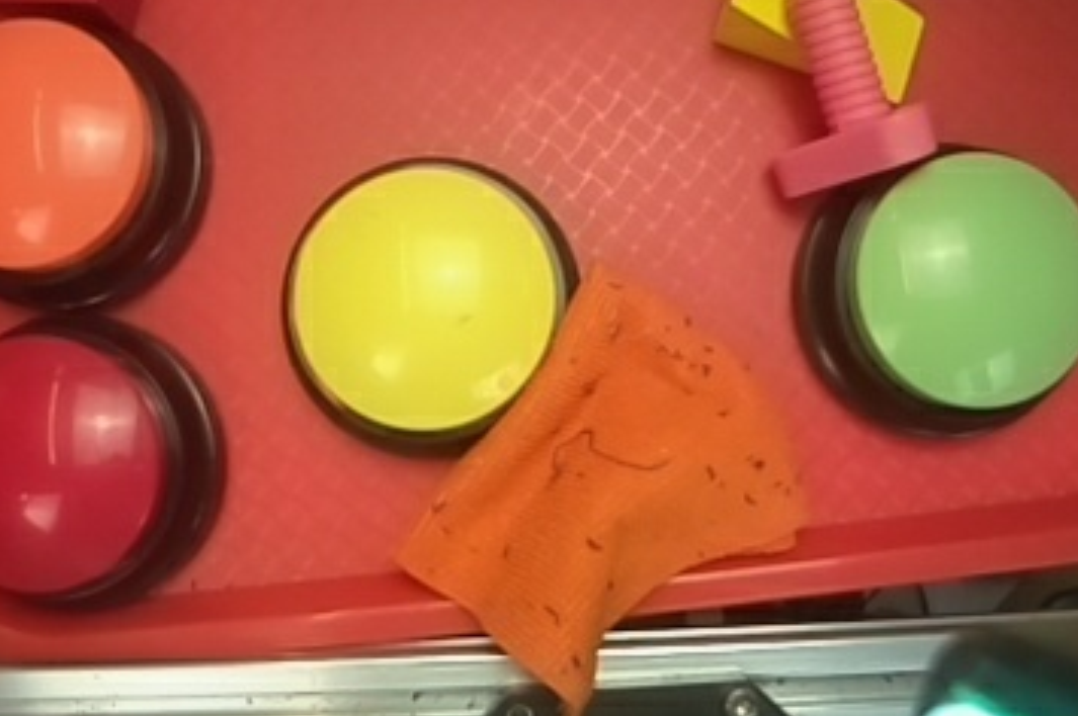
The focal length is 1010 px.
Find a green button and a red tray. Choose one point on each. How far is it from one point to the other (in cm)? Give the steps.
Green button: at (979, 271), depth ≈ 27.1 cm
Red tray: at (356, 13), depth ≈ 30.8 cm
Offset in the image plane ≈ 19.7 cm
Depth offset = 30.8 − 27.1 = 3.7 cm
Straight-line distance = √(offset in the image plane² + depth offset²) = √(19.7² + 3.7²) = 20.0 cm
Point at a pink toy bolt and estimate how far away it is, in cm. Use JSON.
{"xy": [869, 141], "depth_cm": 26.9}
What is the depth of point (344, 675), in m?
0.294
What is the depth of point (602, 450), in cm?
27.9
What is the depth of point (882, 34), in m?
0.299
